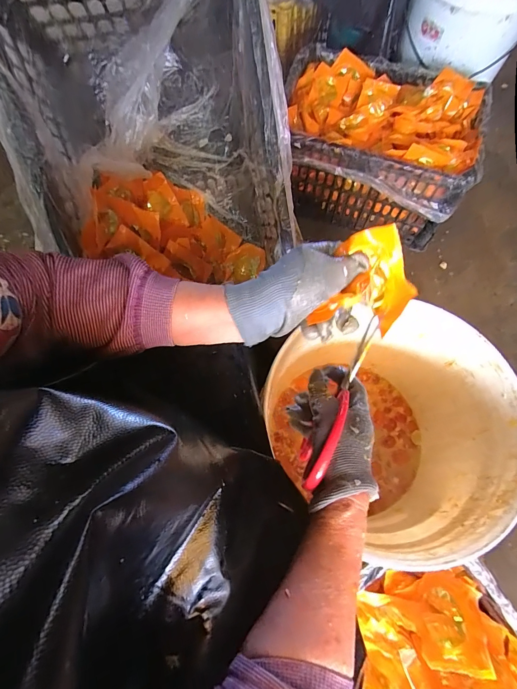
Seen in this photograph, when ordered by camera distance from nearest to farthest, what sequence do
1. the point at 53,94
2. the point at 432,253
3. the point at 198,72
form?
1. the point at 53,94
2. the point at 198,72
3. the point at 432,253

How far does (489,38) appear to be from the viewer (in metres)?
0.80

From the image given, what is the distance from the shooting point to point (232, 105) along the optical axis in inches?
22.08

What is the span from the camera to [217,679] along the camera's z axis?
242mm

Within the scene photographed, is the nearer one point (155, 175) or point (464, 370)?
point (464, 370)

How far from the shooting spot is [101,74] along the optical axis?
510 millimetres

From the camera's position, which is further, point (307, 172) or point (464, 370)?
point (307, 172)

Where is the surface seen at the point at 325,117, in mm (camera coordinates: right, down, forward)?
(154, -525, 792)

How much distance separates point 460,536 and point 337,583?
8.51 inches

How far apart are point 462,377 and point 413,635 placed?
14.13 inches

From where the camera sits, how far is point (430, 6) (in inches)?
30.79

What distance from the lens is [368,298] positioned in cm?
34.3

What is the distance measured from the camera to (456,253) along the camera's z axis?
3.002 ft

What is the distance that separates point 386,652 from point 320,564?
1.158 feet

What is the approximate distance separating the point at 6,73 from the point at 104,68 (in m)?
0.17

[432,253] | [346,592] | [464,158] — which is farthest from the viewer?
[432,253]

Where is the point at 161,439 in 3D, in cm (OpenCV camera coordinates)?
(-6.4, 6.3, 22.6)

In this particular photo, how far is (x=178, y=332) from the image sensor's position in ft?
1.00

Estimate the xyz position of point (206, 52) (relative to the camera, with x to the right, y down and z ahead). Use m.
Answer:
(-0.081, -0.457, 0.537)

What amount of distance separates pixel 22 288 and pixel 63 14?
0.44m

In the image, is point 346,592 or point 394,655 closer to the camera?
point 346,592

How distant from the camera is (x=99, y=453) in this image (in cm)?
20.9

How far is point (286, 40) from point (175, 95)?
1.872ft
